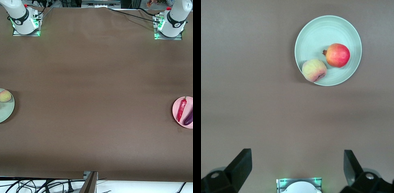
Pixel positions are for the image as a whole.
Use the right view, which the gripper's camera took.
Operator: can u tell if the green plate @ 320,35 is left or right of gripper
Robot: right
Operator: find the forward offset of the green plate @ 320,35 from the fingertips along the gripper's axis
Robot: ~38.5 cm
